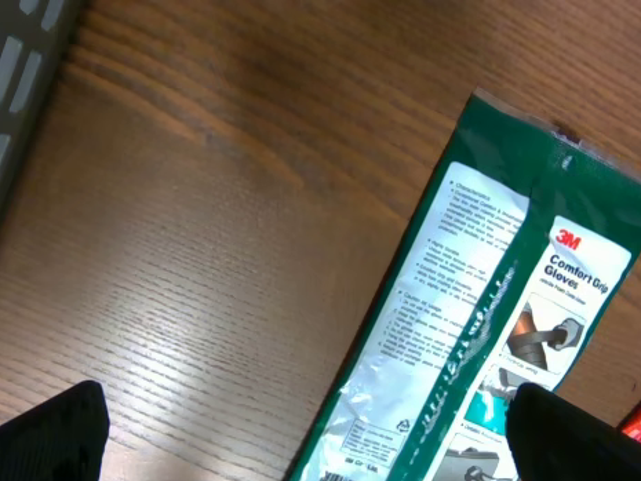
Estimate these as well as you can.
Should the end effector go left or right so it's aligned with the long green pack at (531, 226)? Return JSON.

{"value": "right"}

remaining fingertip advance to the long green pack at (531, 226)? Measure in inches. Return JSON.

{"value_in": 6.4}

